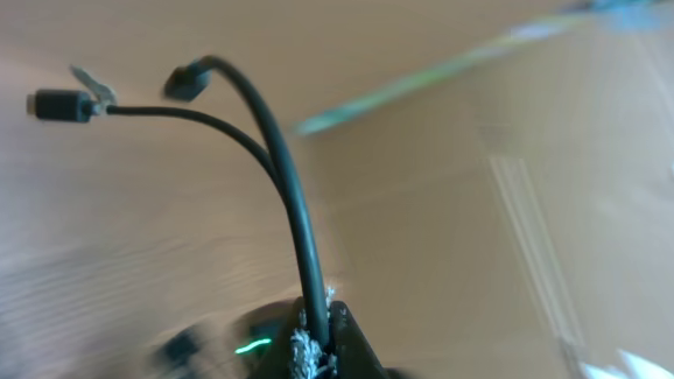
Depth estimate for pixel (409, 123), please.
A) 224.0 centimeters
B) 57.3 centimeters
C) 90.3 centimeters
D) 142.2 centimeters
C

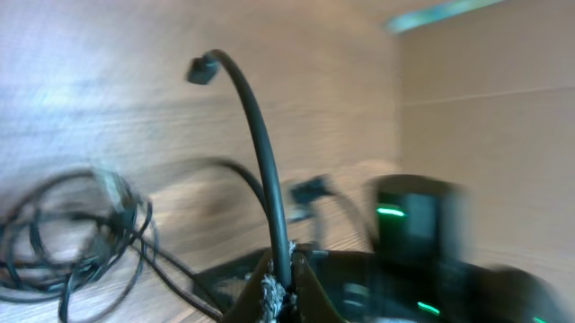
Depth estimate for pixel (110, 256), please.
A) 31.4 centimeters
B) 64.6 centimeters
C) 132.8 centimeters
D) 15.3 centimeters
A

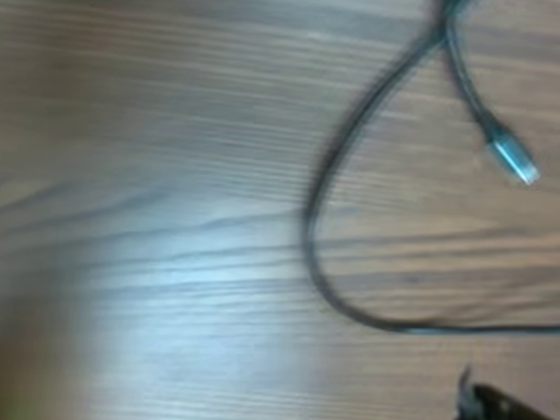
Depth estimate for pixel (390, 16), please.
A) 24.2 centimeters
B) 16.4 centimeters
A

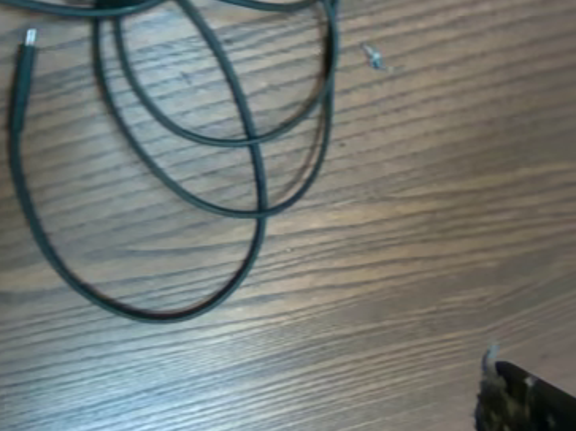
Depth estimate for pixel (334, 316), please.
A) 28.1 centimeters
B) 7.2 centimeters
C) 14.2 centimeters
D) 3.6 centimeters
A

